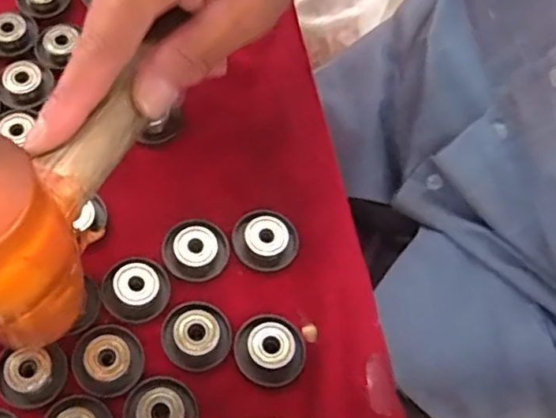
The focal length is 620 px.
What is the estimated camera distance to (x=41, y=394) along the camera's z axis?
27.0 cm

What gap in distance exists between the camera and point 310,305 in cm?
31.6

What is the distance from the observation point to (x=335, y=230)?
33.5cm

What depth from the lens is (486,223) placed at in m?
0.409

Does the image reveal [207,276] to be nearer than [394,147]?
Yes

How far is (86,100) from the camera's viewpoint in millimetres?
243

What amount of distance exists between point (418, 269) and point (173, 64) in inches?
9.00

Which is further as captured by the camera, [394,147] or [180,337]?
[394,147]

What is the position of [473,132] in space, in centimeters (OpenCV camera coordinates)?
(11.7, -4.7, 39.9)

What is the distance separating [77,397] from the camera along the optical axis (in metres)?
0.273

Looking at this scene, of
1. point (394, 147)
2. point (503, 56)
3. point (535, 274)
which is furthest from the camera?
point (394, 147)

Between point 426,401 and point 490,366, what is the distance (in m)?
0.048

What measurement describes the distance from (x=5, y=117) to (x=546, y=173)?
0.961 ft

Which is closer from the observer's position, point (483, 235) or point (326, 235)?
point (326, 235)

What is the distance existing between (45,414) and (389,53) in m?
0.379

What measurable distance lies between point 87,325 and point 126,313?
0.019 m

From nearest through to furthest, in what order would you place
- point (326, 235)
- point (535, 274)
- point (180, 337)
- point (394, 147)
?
point (180, 337) < point (326, 235) < point (535, 274) < point (394, 147)

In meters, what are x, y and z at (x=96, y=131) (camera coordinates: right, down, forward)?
(-0.077, -0.033, 0.251)

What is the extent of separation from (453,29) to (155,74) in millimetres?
236

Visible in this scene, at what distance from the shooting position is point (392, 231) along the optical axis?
1.456ft

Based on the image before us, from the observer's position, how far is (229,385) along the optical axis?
0.956ft

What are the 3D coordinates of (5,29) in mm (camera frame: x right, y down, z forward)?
(-163, -107, 350)

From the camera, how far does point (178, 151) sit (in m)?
0.342
